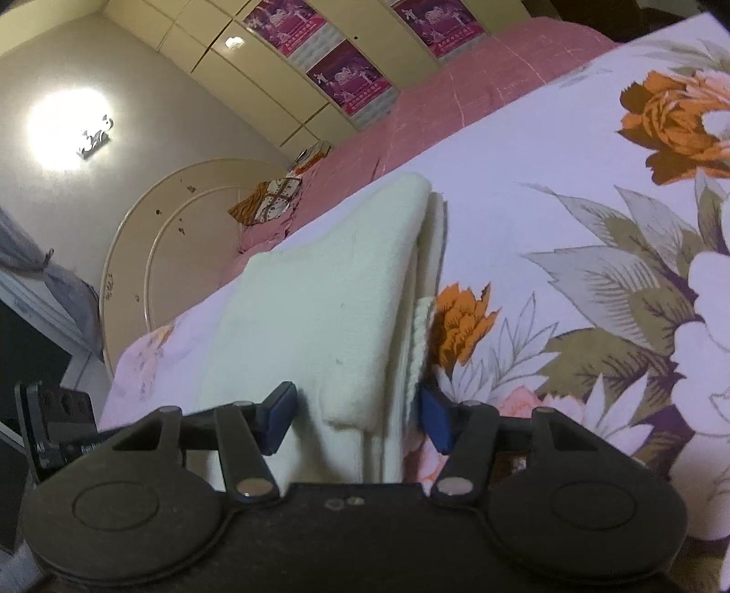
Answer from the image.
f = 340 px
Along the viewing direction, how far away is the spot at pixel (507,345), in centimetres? 12.7 cm
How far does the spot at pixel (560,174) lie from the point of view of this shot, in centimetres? 14.5 cm
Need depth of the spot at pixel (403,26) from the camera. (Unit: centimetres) 144.9 cm
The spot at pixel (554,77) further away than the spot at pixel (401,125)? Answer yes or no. no
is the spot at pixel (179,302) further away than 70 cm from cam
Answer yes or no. yes
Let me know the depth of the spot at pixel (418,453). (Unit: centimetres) 11.0 cm
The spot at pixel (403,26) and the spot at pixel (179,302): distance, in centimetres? 196.4 cm
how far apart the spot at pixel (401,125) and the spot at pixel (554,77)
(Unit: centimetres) 62.3 cm
